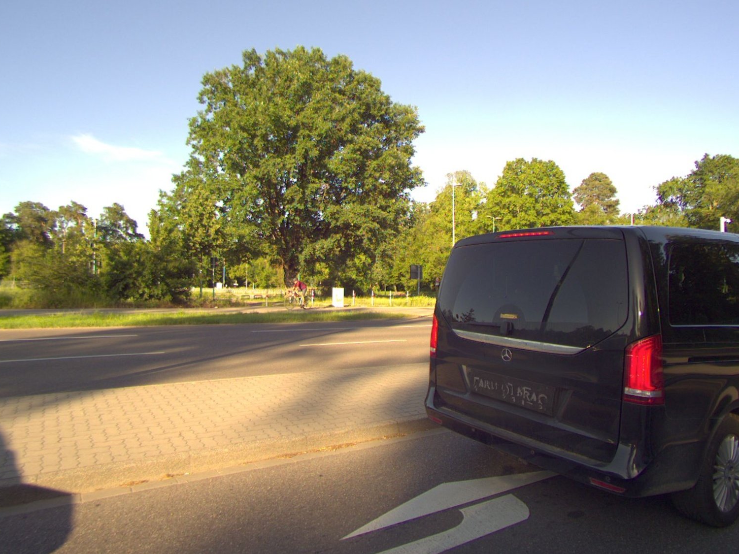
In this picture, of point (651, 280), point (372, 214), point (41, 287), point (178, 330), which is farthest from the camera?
point (372, 214)

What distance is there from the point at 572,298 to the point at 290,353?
6568 mm

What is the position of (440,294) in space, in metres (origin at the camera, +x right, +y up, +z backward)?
(0.57, -0.14, -3.99)

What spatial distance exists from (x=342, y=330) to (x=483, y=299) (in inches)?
402

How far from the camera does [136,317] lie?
1551 centimetres

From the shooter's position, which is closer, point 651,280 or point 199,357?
point 651,280

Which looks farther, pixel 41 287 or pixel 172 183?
pixel 172 183

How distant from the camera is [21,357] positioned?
7.78 m

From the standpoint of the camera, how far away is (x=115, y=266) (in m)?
23.5

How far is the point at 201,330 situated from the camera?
41.0 feet

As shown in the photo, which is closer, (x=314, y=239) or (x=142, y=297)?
(x=142, y=297)

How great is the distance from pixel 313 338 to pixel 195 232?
1766 cm

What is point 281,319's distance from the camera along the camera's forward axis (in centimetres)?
1781

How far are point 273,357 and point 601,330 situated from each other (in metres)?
6.47

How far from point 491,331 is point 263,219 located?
33.6 meters

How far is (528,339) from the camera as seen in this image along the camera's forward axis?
3.21 meters

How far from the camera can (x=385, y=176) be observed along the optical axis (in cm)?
3700

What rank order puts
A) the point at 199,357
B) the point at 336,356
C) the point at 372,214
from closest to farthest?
the point at 199,357
the point at 336,356
the point at 372,214

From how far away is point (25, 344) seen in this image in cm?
922

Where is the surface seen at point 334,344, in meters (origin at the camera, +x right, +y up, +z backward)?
(-0.77, -1.41, -10.56)

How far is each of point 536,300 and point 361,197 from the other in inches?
1389

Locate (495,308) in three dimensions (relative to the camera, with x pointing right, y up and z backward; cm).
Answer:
(88, -21, -347)

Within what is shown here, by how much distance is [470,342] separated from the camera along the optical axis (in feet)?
12.1
